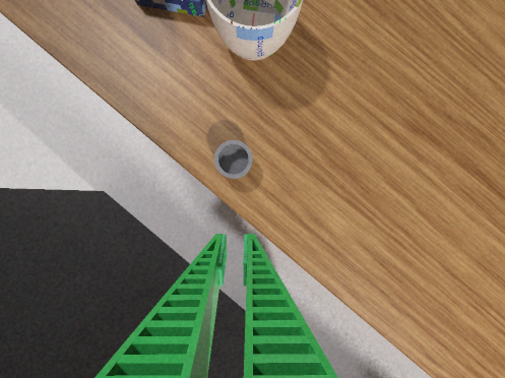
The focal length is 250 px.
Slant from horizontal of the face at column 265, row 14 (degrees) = 0
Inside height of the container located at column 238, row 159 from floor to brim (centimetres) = 2.2
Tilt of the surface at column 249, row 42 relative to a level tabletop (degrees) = 87
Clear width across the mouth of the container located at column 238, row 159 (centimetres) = 3.5
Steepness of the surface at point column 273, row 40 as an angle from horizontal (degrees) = 86
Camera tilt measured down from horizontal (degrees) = 89
